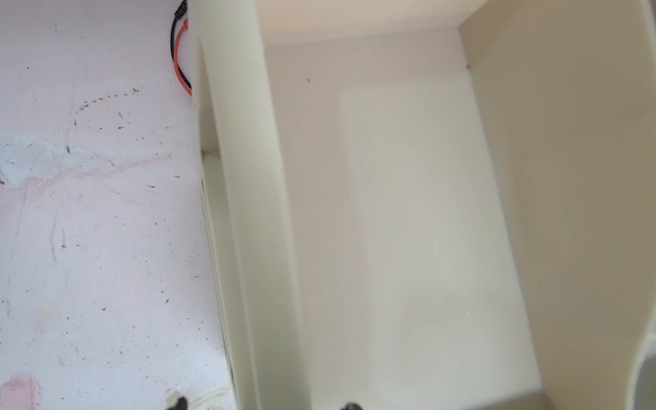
What is the distance between the camera and the point at <369, 395>? [centimeters] Reply in plain English. Relative to the camera, the point at <369, 395> sits at a depth of 15.7 cm.
How far does the camera sit from the point at <362, 116>? [centimeters] Reply in plain English. The point at <362, 116> lies at roughly 15.6 cm from the camera.
In this picture, how far from the camera is the point at <472, 256>? [centimeters] Reply in plain English. From the viewpoint of this photo, the point at <472, 256> is 16.9 cm away.
Find the depth of the point at <129, 406>. [centimeters] Reply in plain English. The range from the camera to the point at <129, 406> is 29.3 cm.
Camera distance of the point at <389, 80>? [centimeters] Reply in plain English. The depth at the point at <389, 80> is 16.0 cm.
If I'm looking through this camera, how far away is the point at <115, 48>? [centimeters] Reply in plain English. The distance between the camera and the point at <115, 48> comes out to 32.2 cm.
What depth does the camera see the point at <120, 66> at? [centimeters] Reply in plain English. The distance from the camera to the point at <120, 66> is 32.2 cm.
How far from the point at <472, 256> is the point at <120, 66>? [centimeters] Reply in plain English. Taking depth into account, the point at <120, 66> and the point at <472, 256> are 31.3 cm apart.
